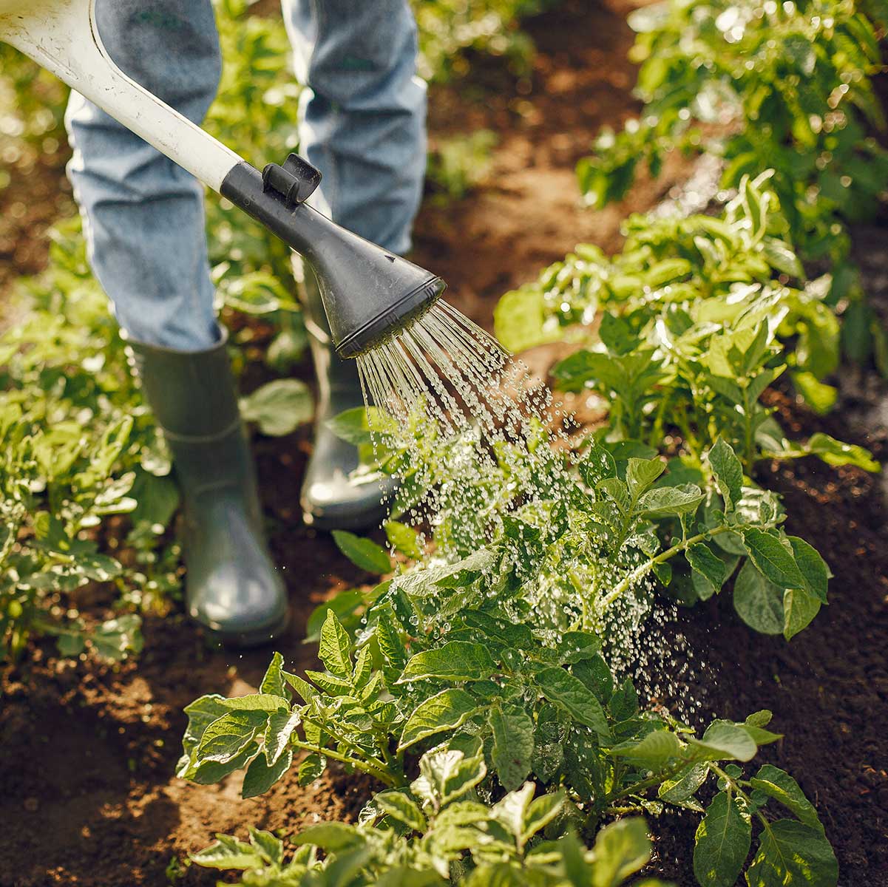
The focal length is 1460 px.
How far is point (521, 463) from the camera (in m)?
1.384
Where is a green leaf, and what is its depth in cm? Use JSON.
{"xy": [450, 663], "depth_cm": 119.2}
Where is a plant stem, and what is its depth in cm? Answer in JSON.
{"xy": [653, 563], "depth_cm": 129.3}
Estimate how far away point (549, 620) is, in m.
1.319
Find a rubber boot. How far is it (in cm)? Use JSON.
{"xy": [214, 494], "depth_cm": 164.0}
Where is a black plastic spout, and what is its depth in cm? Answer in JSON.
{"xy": [335, 257], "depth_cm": 123.9}
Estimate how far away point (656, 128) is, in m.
1.862
